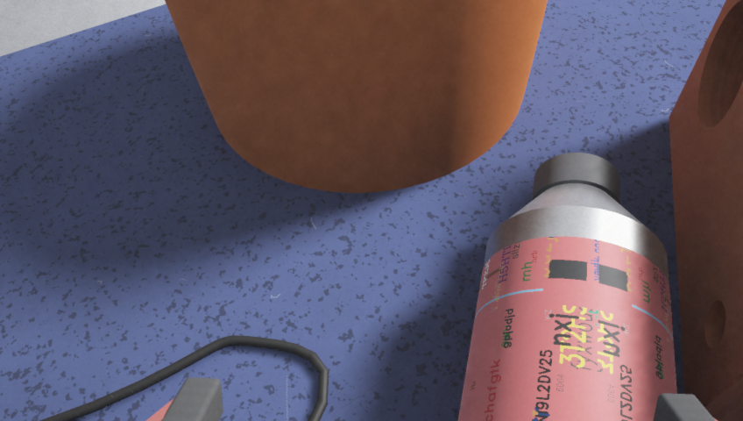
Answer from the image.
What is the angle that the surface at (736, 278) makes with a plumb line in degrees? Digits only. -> 0
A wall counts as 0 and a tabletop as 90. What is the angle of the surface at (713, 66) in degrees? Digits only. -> 35
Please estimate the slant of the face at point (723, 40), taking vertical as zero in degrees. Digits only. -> 11
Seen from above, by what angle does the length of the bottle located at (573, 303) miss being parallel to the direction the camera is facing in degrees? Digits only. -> 19
